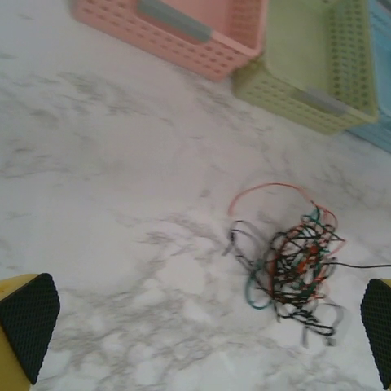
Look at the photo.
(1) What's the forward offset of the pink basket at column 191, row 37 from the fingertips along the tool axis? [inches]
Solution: 12.4 inches from the fingertips.
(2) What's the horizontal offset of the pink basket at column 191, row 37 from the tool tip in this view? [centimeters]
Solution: 2.4 centimeters to the left or so.
